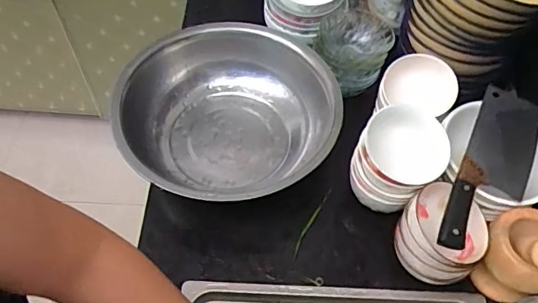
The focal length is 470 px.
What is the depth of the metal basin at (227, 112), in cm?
75.6
